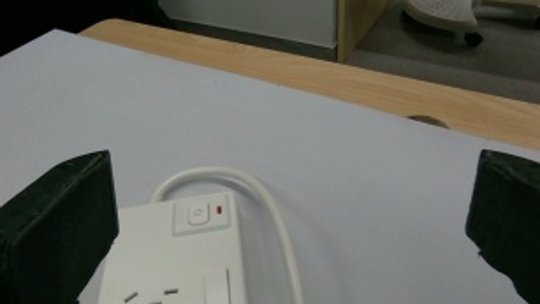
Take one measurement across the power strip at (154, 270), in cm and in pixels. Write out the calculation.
Actual size ≈ 8.5 cm
Edges: (104, 270), (243, 270)
Apparent size = 243 - 104 = 139 px
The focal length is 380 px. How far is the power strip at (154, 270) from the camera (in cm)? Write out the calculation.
Depth = focal length * actual size / apparent size = 380 * 8.5 / 139 = 23.2 cm
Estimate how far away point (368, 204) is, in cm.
28.0
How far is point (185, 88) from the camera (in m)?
0.425
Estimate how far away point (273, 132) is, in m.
0.352
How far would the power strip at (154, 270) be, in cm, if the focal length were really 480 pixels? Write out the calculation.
Depth = focal length * actual size / apparent size = 480 * 8.5 / 139 = 29.4 cm
